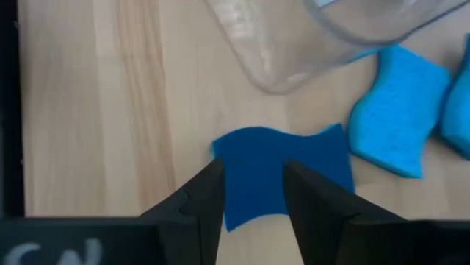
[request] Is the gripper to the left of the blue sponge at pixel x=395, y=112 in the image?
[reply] Yes.
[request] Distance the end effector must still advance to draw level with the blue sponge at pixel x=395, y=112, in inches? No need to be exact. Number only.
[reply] 4
